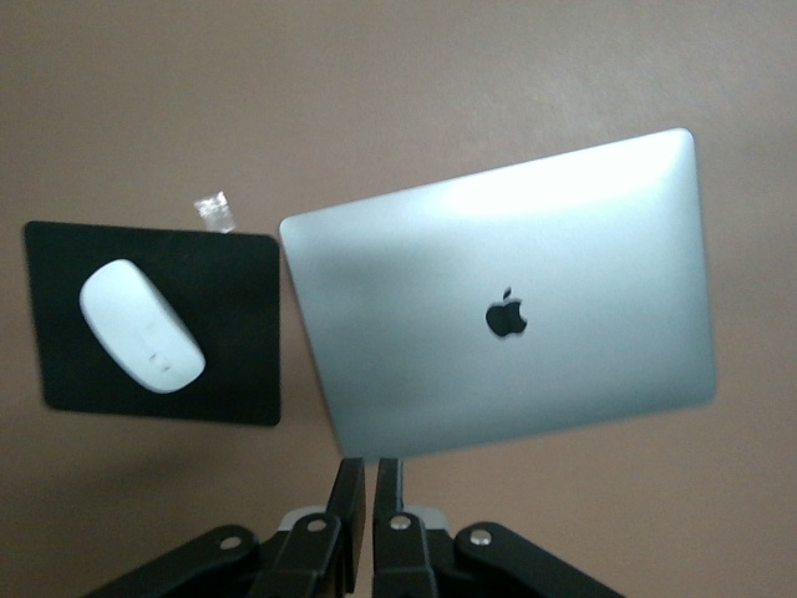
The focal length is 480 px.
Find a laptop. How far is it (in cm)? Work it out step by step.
Location: (521, 299)
Edge pixels: (313, 350), (704, 262)
Span in the image = sqrt((704 - 313)**2 + (350 - 262)**2) = 401 px
Real span ~ 30.5 cm
Distance from the camera = focal length * real span / span in the image = 480 * 30.5 / 401 = 36.5 cm
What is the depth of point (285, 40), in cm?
34.0
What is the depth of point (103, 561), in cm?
44.7
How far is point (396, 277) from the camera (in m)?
0.367
